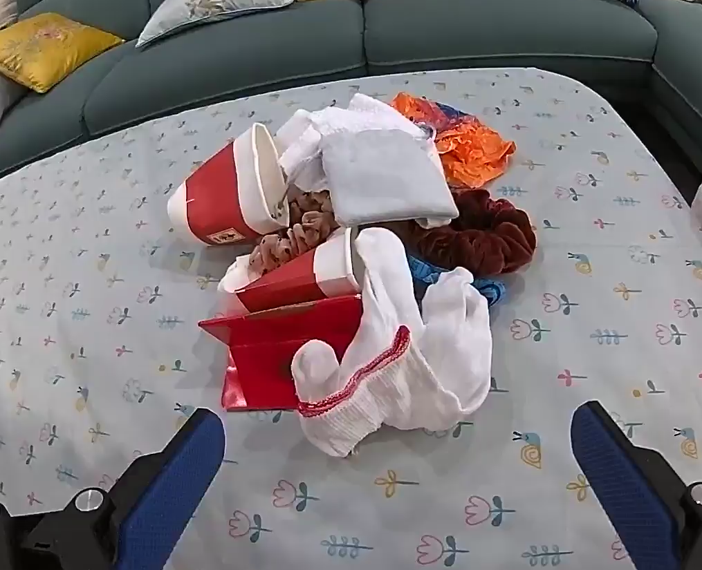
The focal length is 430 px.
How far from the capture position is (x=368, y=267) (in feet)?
0.704

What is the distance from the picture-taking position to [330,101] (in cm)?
43.9

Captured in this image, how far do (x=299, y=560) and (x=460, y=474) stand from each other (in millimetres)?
93

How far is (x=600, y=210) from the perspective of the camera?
0.928 feet

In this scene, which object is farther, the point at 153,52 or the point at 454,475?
the point at 153,52

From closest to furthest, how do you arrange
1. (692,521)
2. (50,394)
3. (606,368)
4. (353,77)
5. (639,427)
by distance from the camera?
(692,521) → (639,427) → (606,368) → (50,394) → (353,77)

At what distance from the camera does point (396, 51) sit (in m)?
0.771

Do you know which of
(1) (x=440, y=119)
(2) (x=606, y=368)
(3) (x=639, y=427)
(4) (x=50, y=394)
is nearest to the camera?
(3) (x=639, y=427)

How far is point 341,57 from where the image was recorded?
788mm

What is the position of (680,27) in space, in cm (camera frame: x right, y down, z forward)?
(75.8, -61.9, 64.0)

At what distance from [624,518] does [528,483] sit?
12.4 centimetres

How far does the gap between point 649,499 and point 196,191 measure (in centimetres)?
31.4

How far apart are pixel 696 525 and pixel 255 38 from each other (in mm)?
978

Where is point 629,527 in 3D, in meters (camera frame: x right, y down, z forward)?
(0.059, 0.054, 0.067)

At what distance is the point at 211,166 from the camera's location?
0.977 feet

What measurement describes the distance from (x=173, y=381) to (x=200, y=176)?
15.0cm

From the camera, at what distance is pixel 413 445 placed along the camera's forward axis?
0.679 feet

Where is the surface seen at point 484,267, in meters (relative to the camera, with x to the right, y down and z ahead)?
(0.080, -0.011, 0.247)

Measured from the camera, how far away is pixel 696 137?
62.3cm

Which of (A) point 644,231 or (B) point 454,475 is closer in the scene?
(B) point 454,475

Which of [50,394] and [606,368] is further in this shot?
[50,394]

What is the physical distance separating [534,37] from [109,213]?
843 millimetres

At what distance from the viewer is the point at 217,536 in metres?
0.189
